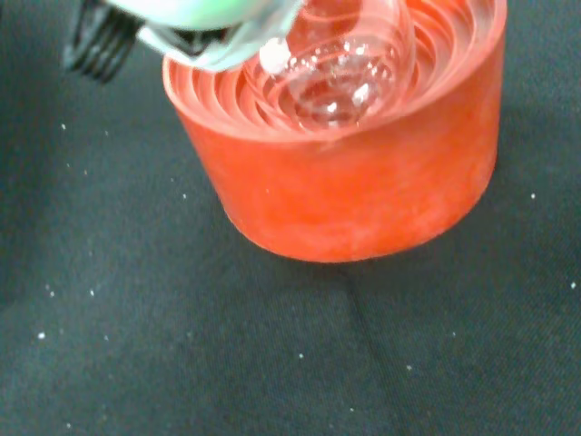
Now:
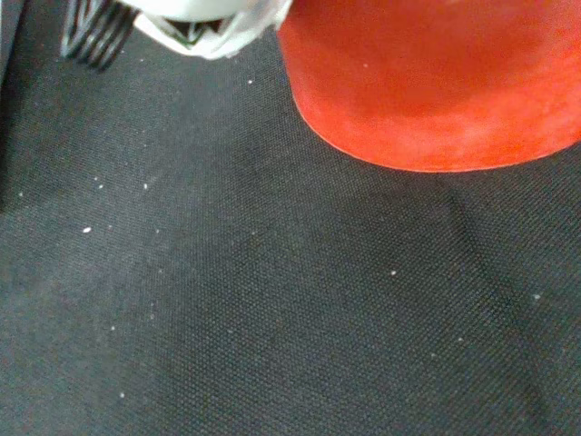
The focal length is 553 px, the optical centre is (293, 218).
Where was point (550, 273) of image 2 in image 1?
[428, 347]
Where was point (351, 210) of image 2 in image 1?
[271, 302]
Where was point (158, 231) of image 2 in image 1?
[106, 336]
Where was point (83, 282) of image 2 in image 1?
[41, 387]
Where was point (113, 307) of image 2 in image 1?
[69, 409]
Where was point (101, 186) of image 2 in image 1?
[53, 294]
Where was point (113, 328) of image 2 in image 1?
[69, 428]
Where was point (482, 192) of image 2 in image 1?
[375, 279]
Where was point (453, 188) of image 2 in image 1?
[352, 277]
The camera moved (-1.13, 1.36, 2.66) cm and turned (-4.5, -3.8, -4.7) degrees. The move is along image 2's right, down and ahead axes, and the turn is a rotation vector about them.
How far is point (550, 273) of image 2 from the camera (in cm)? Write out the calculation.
Match in image 1: (428, 347)
Lens distortion: small
With the camera's turn undone = (428, 347) rotated by (4.5, 3.8, 4.7) degrees = (456, 316)
Parallax in x = 456 - 550 = -94 px
Pixels from centre = 456 - 293 = 163 px
Depth = (focal length · move right - pixels from centre · move ahead) / parallax = (553 · (-1.13) - 163 · 2.66) / (-94) = (-624.89 - 433.58) / (-94) = -1058.47 / (-94) = 11.3 cm
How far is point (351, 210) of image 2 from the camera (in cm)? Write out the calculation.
Match in image 1: (271, 302)
Lens distortion: small
With the camera's turn undone = (271, 302) rotated by (4.5, 3.8, 4.7) degrees = (303, 257)
Parallax in x = 303 - 351 = -48 px
Pixels from centre = 303 - 293 = 10 px
Depth = (focal length · move right - pixels from centre · move ahead) / parallax = (553 · (-1.13) - 10 · 2.66) / (-48) = (-624.89 - 26.6) / (-48) = -651.49 / (-48) = 13.6 cm
